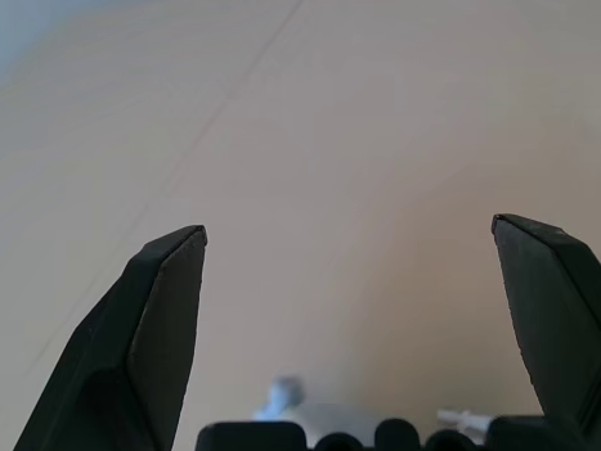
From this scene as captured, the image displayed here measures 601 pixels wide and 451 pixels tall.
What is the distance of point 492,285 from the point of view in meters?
0.266

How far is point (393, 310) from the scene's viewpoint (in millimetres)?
278

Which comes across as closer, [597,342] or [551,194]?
[597,342]

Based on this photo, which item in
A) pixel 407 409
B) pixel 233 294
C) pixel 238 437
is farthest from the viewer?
pixel 233 294

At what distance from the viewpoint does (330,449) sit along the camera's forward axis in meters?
0.063

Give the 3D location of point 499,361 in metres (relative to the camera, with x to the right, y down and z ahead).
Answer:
(0.094, 0.064, 0.239)

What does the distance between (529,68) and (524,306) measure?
1.060ft

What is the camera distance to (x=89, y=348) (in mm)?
81

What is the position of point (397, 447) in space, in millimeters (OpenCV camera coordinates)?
(12, 27, 61)

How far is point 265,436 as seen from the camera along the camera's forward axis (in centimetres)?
6.4

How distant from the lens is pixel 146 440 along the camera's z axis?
87mm

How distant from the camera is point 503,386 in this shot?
0.758 ft

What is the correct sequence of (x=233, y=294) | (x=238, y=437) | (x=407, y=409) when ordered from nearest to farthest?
(x=238, y=437), (x=407, y=409), (x=233, y=294)

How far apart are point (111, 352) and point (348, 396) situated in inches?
7.70

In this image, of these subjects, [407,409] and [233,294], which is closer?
[407,409]

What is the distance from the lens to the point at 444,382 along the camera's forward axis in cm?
24.2

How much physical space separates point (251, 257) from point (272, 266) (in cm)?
2.0

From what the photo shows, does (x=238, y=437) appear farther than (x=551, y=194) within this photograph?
No

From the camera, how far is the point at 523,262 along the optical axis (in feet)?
0.341

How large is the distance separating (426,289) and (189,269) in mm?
191

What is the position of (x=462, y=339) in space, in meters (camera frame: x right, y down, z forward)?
(0.081, 0.057, 0.253)

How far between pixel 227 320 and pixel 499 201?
18.1 cm

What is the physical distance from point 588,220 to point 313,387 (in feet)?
0.565
